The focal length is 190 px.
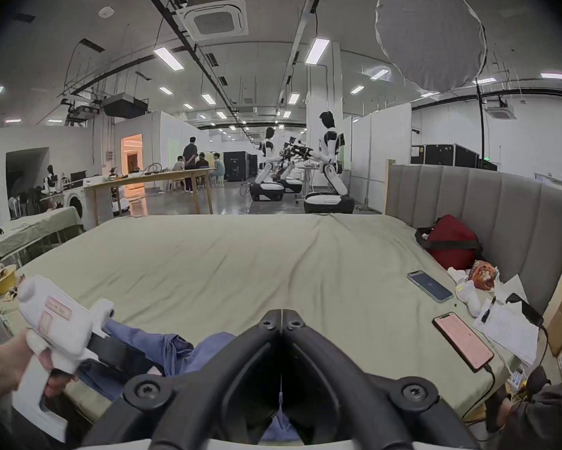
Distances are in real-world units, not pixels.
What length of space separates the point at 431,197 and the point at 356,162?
3.26m

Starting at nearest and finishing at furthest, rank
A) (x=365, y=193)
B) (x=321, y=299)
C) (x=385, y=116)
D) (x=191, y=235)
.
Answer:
(x=321, y=299) < (x=191, y=235) < (x=385, y=116) < (x=365, y=193)

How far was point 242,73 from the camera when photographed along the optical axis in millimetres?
6360

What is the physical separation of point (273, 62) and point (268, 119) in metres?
2.67

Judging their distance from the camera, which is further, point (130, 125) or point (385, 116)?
point (130, 125)

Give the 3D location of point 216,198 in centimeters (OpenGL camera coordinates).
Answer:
(-162.3, 65.9, -467.3)

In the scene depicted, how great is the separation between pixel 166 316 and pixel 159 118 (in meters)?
7.68

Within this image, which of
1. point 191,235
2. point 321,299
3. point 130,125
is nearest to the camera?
point 321,299

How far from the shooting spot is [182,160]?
5.88 meters

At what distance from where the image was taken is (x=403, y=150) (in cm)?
228.0

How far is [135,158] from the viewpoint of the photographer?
5.96m

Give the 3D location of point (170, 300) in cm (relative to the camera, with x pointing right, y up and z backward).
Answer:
(-25.9, -17.6, -38.5)

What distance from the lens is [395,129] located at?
2371 millimetres

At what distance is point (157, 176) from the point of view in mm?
1790

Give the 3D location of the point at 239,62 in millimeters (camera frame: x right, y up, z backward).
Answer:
(-1583, 6115, -5570)

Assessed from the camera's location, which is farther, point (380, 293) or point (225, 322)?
point (380, 293)

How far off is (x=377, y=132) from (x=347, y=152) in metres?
1.26

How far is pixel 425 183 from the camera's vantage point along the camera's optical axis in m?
0.77

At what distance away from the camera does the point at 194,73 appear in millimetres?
5573

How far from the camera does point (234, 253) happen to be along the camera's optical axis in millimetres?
651

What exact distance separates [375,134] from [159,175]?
3284 millimetres

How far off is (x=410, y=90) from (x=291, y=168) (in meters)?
6.96

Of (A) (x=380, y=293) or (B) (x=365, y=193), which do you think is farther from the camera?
(B) (x=365, y=193)
